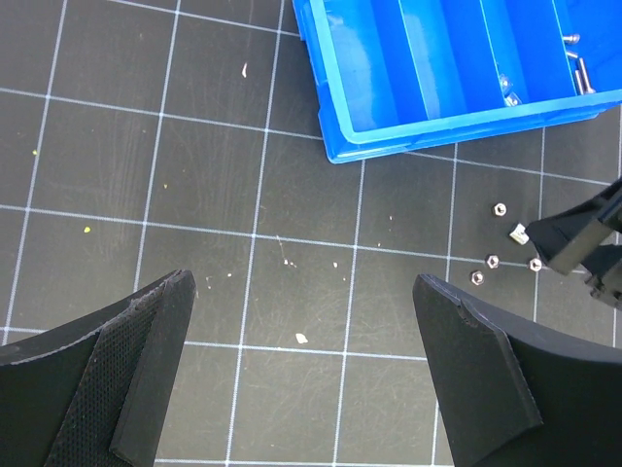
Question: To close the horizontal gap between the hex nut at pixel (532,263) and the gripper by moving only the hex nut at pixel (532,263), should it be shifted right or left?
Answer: left

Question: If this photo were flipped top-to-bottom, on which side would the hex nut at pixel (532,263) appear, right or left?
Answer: right

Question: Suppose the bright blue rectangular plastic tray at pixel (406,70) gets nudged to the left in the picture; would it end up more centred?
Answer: yes

